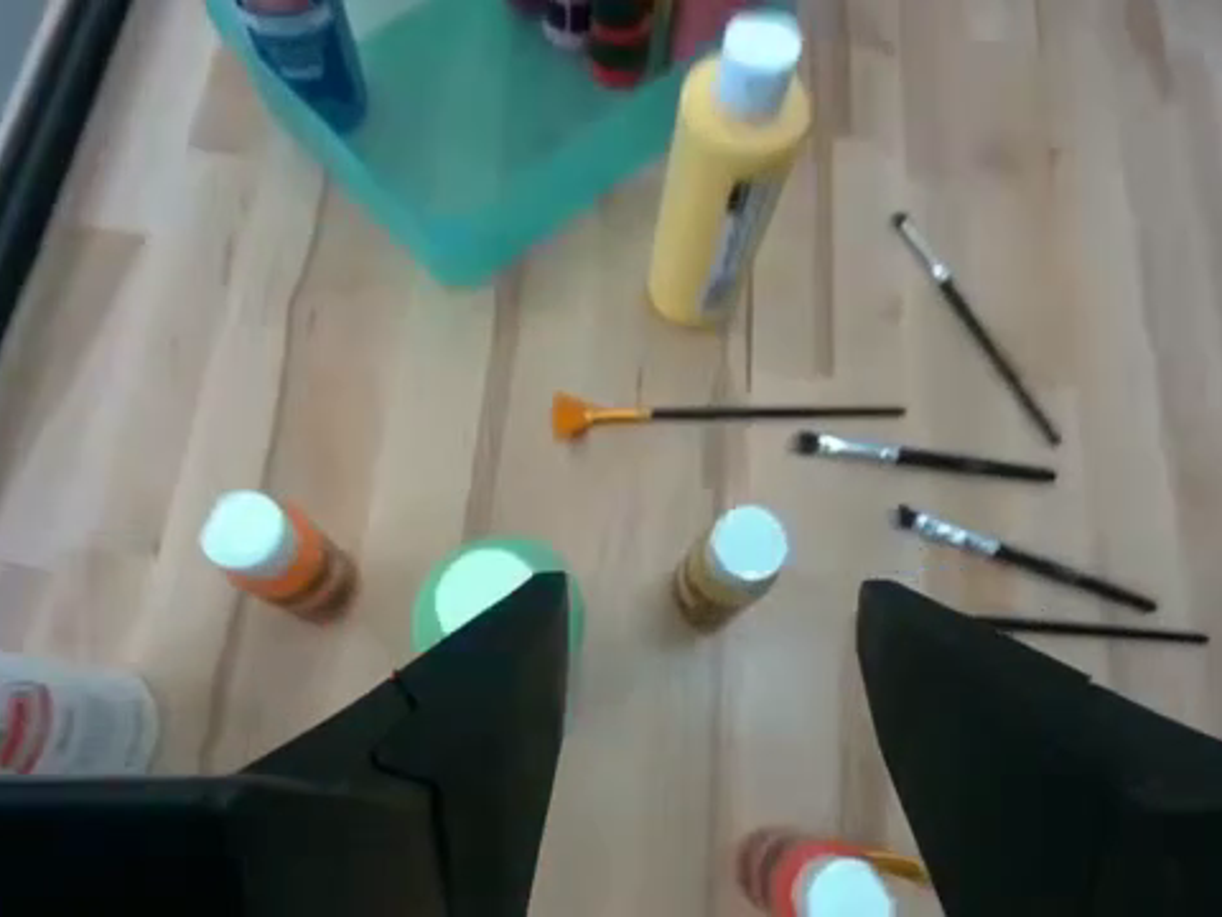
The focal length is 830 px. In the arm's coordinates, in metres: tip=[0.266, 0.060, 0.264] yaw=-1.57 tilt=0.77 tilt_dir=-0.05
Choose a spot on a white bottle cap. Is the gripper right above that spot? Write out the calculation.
White bottle cap: pixel (762, 52)
Where the gripper would land: (635, 767)
Offset right in the picture ≈ 0.035 m
Offset up in the picture ≈ 0.216 m
Picture right, in the arm's axes = (cos(yaw), sin(yaw)) = (cos(-1.57), sin(-1.57)) = (0.001, -1.000)
Picture up, in the arm's axes = (-sin(yaw), cos(yaw)) = (1.000, 0.001)
Move = offset right × picture right + offset up × picture up = 0.035 × (0.001, -1.000) + 0.216 × (1.000, 0.001) = (0.216, -0.035) m
Goal = tip + move = (0.266, 0.060) + (0.216, -0.035) = (0.482, 0.025) m
Length of the move = √(0.216² + (-0.035)²) = 0.219 m
Lined up (within 0.02 m)? 0.219 ≥ 0.02, so no
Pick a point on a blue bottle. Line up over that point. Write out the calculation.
Blue bottle: pixel (319, 47)
Where the gripper would land: (635, 767)
Offset right in the picture ≈ -0.157 m
Offset up in the picture ≈ 0.320 m
Picture right, in the arm's axes = (cos(yaw), sin(yaw)) = (cos(-1.57), sin(-1.57)) = (0.001, -1.000)
Picture up, in the arm's axes = (-sin(yaw), cos(yaw)) = (1.000, 0.001)
Move = offset right × picture right + offset up × picture up = -0.157 × (0.001, -1.000) + 0.320 × (1.000, 0.001) = (0.320, 0.157) m
Goal = tip + move = (0.266, 0.060) + (0.320, 0.157) = (0.586, 0.217) m
Length of the move = √(0.320² + 0.157²) = 0.356 m
Lined up already (within 0.02 m)? 0.356 ≥ 0.02, so no
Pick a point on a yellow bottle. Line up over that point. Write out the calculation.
Yellow bottle: pixel (744, 100)
Where the gripper would land: (635, 767)
Offset right in the picture ≈ 0.031 m
Offset up in the picture ≈ 0.209 m
Picture right, in the arm's axes = (cos(yaw), sin(yaw)) = (cos(-1.57), sin(-1.57)) = (0.001, -1.000)
Picture up, in the arm's axes = (-sin(yaw), cos(yaw)) = (1.000, 0.001)
Move = offset right × picture right + offset up × picture up = 0.031 × (0.001, -1.000) + 0.209 × (1.000, 0.001) = (0.209, -0.031) m
Goal = tip + move = (0.266, 0.060) + (0.209, -0.031) = (0.475, 0.029) m
Length of the move = √(0.209² + (-0.031)²) = 0.211 m
Lined up already (within 0.02 m)? 0.211 ≥ 0.02, so no
